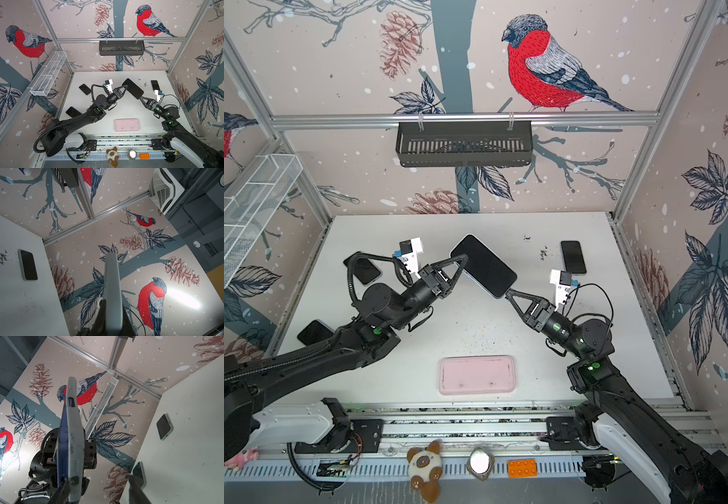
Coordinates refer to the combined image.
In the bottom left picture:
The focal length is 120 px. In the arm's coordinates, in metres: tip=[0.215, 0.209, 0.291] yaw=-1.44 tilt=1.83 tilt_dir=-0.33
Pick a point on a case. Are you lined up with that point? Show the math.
Case: at (74, 432)
Spot straight below the gripper: (97, 486)
Error right in the image ~ 0.025 m (measured parallel to the ground, though from here the point appears left of the landing spot)
Error up in the image ~ -0.004 m
Image right, in the arm's axes = (cos(yaw), sin(yaw)) = (cos(-1.44), sin(-1.44)) = (0.130, -0.991)
Image up, in the arm's axes = (-sin(yaw), cos(yaw)) = (0.991, 0.130)
Move = error right * image right + error up * image up = 0.025 * (0.130, -0.991) + (-0.004) * (0.991, 0.130) = (-0.001, -0.025) m
Target = tip + move = (0.215, 0.209) + (-0.001, -0.025) = (0.214, 0.184) m
Distance to move = sqrt((-0.001)**2 + (-0.025)**2) = 0.025 m
Lined up (within 0.02 m)? 0.025 >= 0.02, so no
